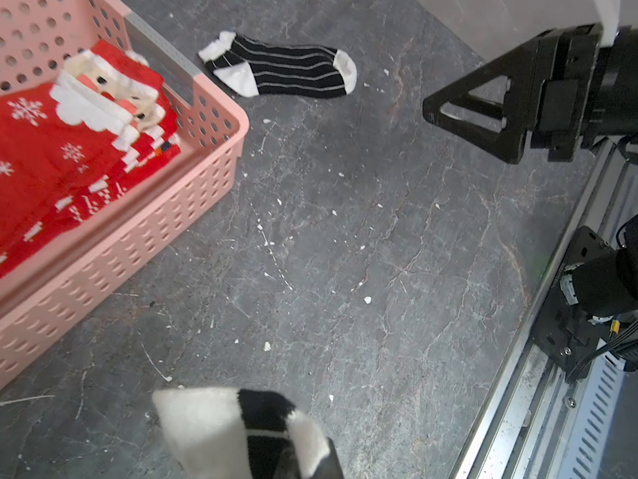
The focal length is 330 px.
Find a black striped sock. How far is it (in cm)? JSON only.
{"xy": [258, 68], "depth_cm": 40.4}
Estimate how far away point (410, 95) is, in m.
0.47
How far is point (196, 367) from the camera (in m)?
0.28
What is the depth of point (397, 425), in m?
0.30
